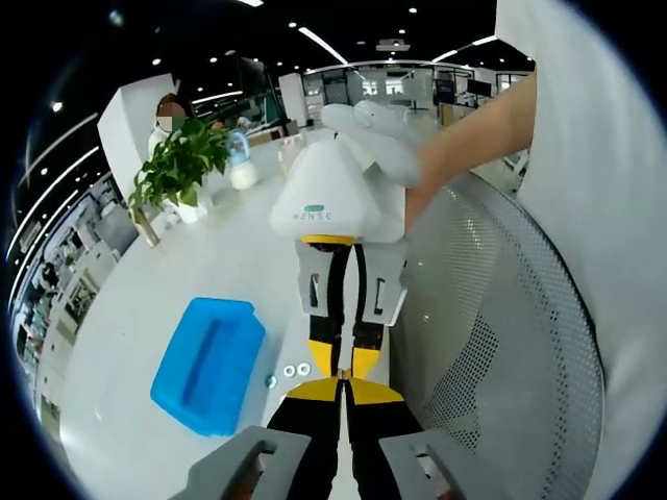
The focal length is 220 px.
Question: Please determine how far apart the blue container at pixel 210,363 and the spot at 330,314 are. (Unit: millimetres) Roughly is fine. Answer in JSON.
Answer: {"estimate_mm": 218}

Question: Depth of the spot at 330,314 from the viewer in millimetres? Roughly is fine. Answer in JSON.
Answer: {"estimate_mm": 172}

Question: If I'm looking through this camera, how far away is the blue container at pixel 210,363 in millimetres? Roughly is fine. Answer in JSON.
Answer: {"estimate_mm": 247}

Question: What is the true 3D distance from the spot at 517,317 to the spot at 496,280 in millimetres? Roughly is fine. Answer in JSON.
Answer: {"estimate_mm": 42}

